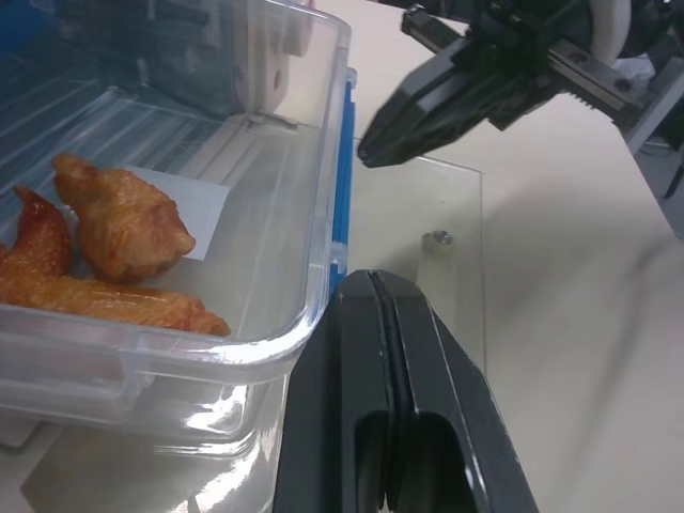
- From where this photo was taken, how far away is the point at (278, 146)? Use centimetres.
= 24.9
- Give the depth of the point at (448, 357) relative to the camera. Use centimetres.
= 6.5
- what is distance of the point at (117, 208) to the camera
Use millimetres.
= 161
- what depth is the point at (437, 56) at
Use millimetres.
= 164
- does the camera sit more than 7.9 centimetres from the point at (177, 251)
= yes
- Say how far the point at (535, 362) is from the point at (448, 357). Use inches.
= 5.4
